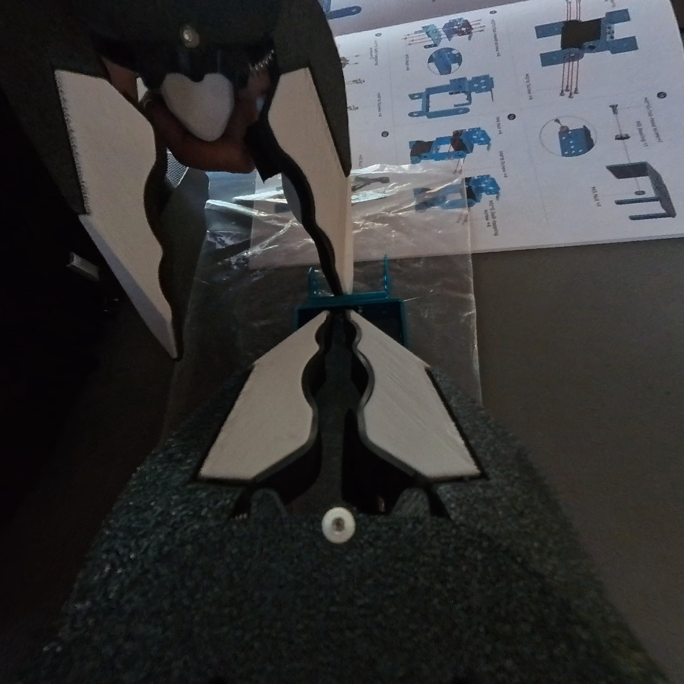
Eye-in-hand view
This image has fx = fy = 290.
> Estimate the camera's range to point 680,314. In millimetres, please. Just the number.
150
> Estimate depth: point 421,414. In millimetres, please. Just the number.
79
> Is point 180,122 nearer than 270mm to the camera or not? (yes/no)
yes
